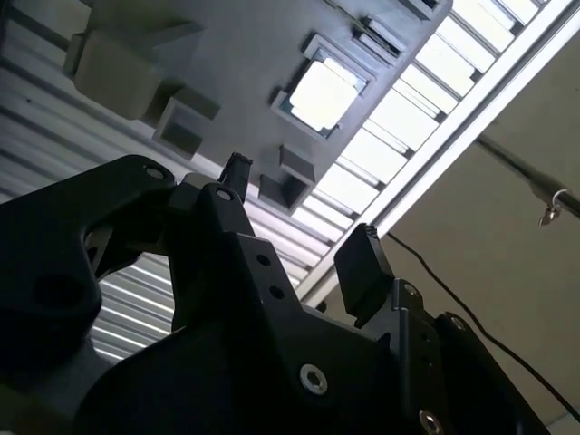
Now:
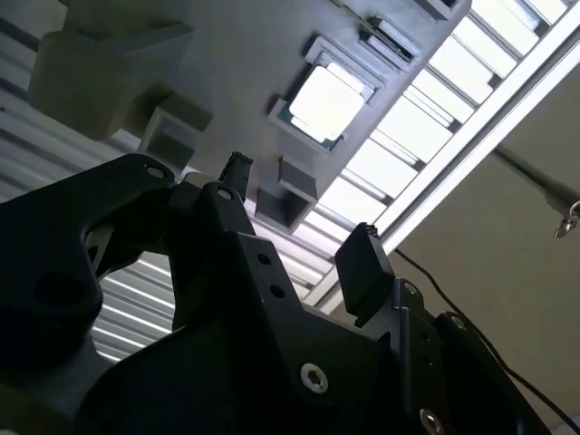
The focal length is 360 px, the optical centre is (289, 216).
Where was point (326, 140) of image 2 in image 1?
[323, 128]
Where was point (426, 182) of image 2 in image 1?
[415, 169]
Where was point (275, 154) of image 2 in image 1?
[276, 142]
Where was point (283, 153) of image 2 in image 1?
[284, 141]
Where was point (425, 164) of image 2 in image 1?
[414, 152]
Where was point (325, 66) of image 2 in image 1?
[322, 61]
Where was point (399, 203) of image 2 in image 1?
[390, 189]
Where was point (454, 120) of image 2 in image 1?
[440, 111]
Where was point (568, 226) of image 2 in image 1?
[552, 214]
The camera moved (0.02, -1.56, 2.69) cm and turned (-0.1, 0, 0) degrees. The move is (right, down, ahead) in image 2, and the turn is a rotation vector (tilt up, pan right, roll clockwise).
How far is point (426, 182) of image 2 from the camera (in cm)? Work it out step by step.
In image 1: (415, 169)
Lens distortion: small
With the camera's turn undone = (415, 169) rotated by (0.1, 0, 0) degrees = (415, 168)
Shift in y = 168 - 182 = -14 px
Pixels from centre = 168 - 216 = -48 px
Depth = (focal length × move down - pixels from centre × move ahead) / shift = (360 × (-1.56) - (-48) × 2.69) / (-14) = (-561.6 - (-129.12)) / (-14) = -432.48 / (-14) = 30.9 cm
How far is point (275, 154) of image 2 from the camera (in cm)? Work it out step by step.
In image 1: (276, 142)
Lens distortion: small
With the camera's turn undone = (276, 142) rotated by (0.1, 0, 0) degrees = (276, 141)
Shift in y = 141 - 154 = -13 px
Pixels from centre = 141 - 216 = -75 px
Depth = (focal length × move down - pixels from centre × move ahead) / shift = (360 × (-1.56) - (-75) × 2.69) / (-13) = (-561.6 - (-201.75)) / (-13) = -359.85 / (-13) = 27.7 cm
